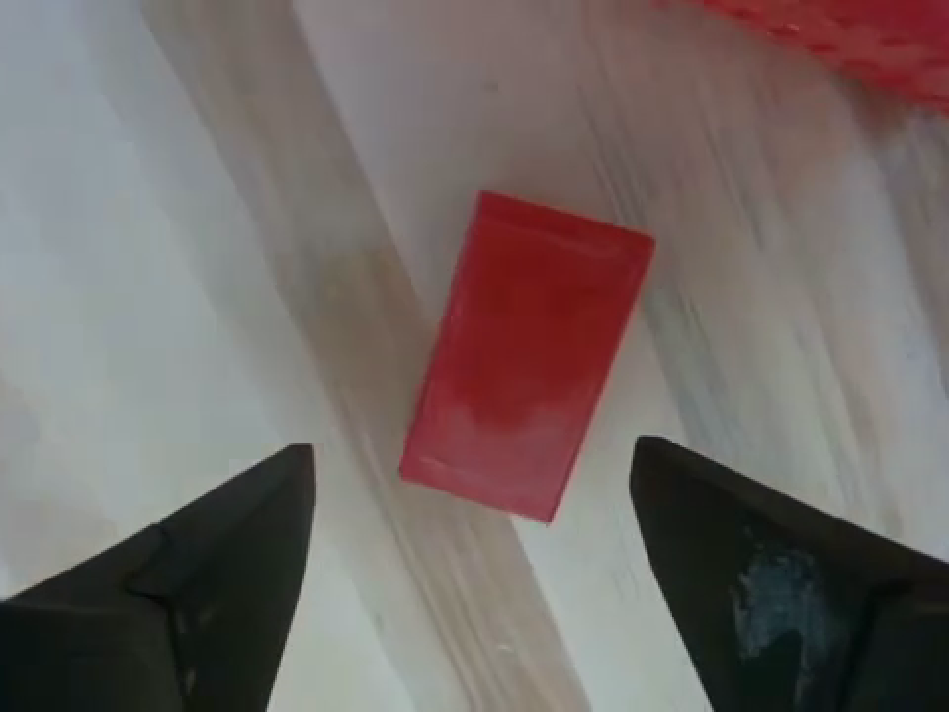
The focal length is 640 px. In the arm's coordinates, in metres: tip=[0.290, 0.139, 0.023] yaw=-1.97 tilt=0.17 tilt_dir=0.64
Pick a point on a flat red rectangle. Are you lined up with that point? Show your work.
Flat red rectangle: pixel (524, 355)
Where the gripper would land: (488, 436)
Error right in the image ~ 0.007 m
Error up in the image ~ 0.017 m
Image right, in the arm's axes = (cos(yaw), sin(yaw)) = (cos(-1.97), sin(-1.97)) = (-0.389, -0.921)
Image up, in the arm's axes = (-sin(yaw), cos(yaw)) = (0.921, -0.389)
Move = error right * image right + error up * image up = 0.007 * (-0.389, -0.921) + 0.017 * (0.921, -0.389) = (0.013, -0.013) m
New position = tip + move = (0.290, 0.139) + (0.013, -0.013) = (0.303, 0.126) m
Length of the move = sqrt(0.013**2 + (-0.013)**2) = 0.018 m
Lined up (within 0.02 m)? 0.018 < 0.02, so yes
